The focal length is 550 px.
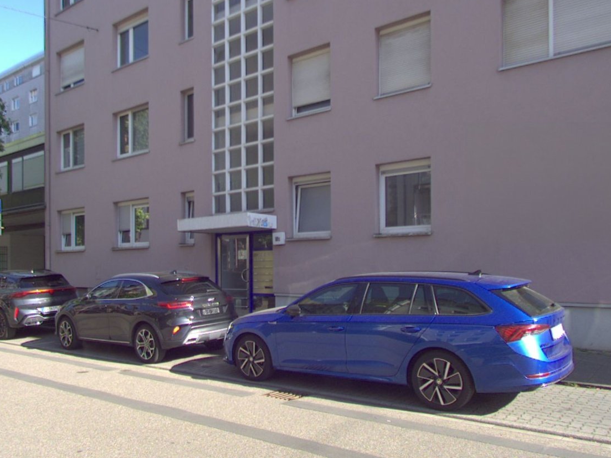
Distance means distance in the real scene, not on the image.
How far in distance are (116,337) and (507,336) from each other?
21.6ft

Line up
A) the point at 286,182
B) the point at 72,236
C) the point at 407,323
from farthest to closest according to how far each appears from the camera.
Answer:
the point at 72,236 > the point at 286,182 > the point at 407,323

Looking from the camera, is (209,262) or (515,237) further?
(209,262)

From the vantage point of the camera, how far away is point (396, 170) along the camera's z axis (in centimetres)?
1159

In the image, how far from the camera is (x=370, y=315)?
6.64m

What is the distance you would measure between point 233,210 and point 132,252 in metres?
3.66

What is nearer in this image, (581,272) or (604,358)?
(604,358)

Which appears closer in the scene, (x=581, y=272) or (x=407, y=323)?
(x=407, y=323)

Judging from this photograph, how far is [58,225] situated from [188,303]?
12.0 metres

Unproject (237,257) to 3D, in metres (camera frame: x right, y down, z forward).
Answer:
(-1.90, 0.78, 15.19)

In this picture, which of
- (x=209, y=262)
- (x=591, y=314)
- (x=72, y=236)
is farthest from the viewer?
(x=72, y=236)

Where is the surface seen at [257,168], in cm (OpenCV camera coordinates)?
(-121, -145, 1367)

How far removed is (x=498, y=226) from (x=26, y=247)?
979 inches

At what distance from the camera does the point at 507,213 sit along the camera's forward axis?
1041 centimetres

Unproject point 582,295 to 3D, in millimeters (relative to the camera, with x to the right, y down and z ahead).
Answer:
(4400, 1057, 9437)

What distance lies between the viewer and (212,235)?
14.3 meters

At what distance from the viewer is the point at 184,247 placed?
48.7 feet

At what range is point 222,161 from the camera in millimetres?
14869

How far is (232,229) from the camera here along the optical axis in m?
12.8

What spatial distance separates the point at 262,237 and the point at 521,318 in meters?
10.8

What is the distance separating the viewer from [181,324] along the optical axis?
889 centimetres

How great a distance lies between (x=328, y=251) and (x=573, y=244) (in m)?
4.64

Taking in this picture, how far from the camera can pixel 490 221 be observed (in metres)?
10.3
